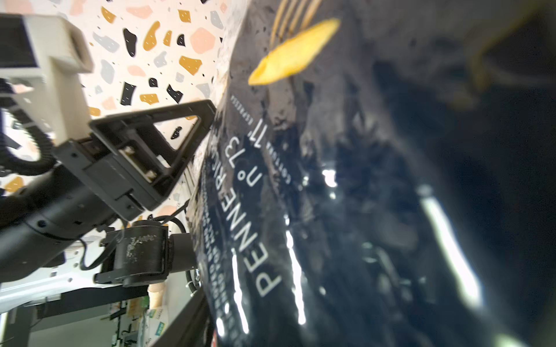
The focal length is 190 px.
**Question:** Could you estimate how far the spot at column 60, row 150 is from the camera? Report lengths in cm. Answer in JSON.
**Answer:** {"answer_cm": 12.2}

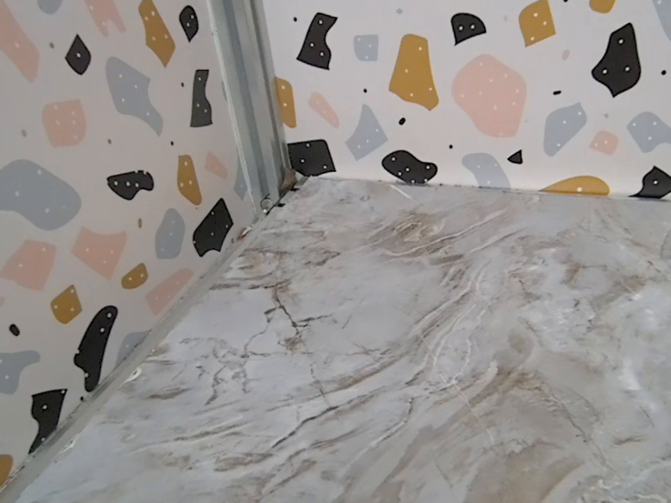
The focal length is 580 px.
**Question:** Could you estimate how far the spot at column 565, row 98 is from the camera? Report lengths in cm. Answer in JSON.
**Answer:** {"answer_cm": 45.3}

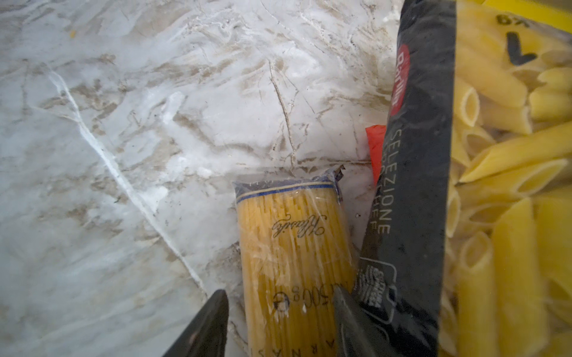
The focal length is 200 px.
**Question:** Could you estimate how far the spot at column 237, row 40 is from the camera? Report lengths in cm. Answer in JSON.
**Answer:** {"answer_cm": 19.6}

